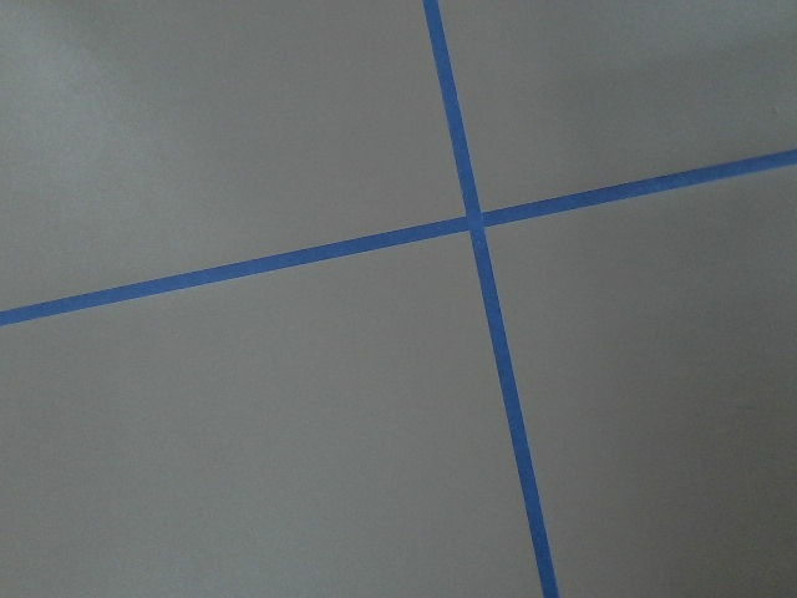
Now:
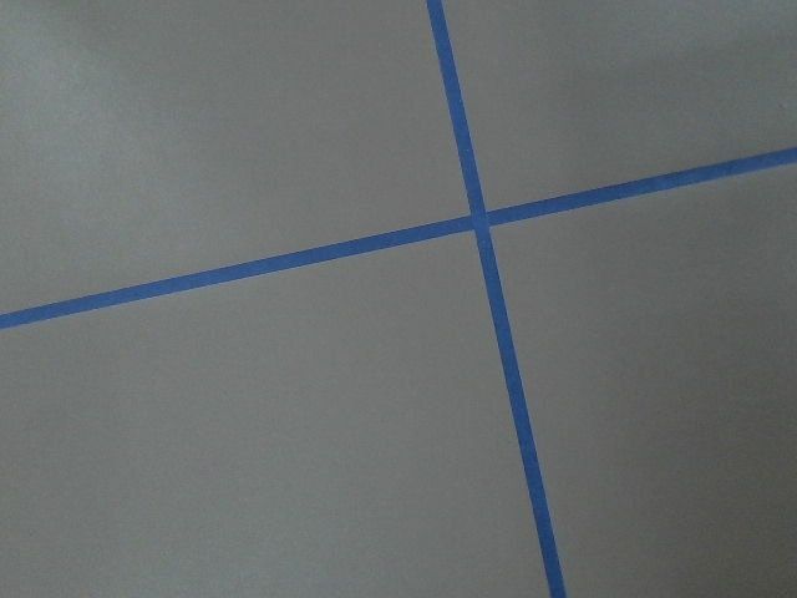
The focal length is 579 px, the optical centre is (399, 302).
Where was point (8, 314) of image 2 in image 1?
[6, 311]
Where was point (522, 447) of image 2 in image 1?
[516, 447]
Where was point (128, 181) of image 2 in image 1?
[127, 180]
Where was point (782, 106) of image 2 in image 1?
[776, 109]
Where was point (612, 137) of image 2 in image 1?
[606, 139]
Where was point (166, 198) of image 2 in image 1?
[164, 197]
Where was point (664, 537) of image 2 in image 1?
[656, 537]
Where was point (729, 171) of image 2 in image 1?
[722, 173]
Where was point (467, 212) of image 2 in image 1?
[463, 213]
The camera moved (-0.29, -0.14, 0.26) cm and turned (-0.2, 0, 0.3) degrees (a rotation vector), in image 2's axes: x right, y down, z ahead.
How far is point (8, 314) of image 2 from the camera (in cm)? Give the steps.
Same point in image 1: (6, 311)
Lens distortion: small
With the camera's turn undone = (6, 311) rotated by (0.2, 0, -0.3) degrees = (6, 311)
Shift in y = 311 − 314 = -3 px, too small to triangulate
Estimated depth ≈ 40.2 cm
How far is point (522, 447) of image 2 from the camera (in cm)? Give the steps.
Same point in image 1: (516, 447)
Lens distortion: small
With the camera's turn undone = (516, 447) rotated by (0.2, 0, -0.3) degrees = (517, 444)
Shift in x = 517 − 522 = -5 px, too small to triangulate
Estimated depth ≈ 37.6 cm
